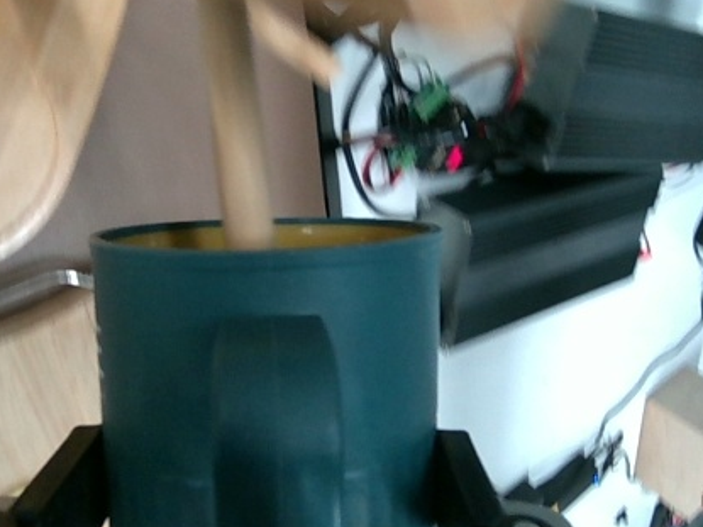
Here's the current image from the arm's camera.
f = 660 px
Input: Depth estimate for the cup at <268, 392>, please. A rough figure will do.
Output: Approximately 97 mm.
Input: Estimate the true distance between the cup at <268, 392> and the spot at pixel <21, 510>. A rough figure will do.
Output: Approximately 57 mm.
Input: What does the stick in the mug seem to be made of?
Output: It seems to be made of wood.
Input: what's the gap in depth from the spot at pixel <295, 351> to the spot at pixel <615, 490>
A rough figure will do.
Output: Approximately 976 mm.
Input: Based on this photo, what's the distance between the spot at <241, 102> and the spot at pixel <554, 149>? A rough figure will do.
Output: Approximately 422 mm.
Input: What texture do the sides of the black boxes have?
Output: Parallel ridges
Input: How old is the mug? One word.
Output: Unknown
